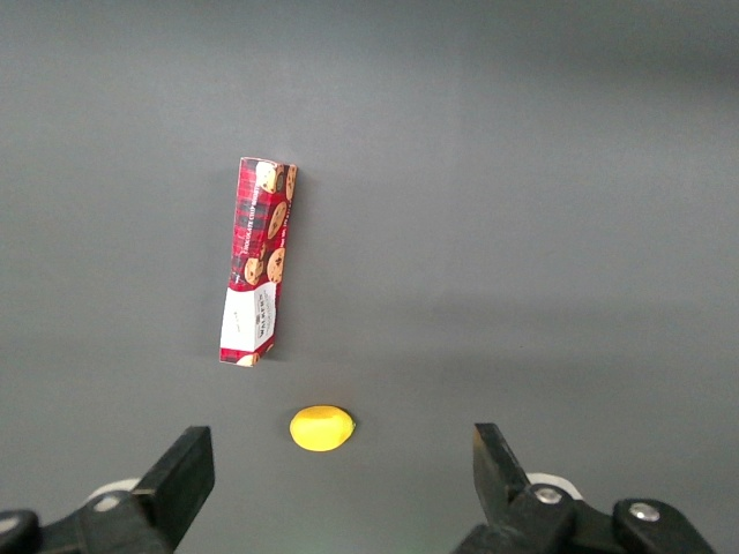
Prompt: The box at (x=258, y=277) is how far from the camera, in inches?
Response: around 19.7 in

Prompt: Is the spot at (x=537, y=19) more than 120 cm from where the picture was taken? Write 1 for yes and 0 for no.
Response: 0

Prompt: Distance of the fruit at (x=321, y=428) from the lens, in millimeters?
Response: around 569 mm

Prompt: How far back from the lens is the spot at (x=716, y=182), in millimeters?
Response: around 555 mm

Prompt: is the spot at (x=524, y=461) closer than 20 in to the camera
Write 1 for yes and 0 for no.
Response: 0

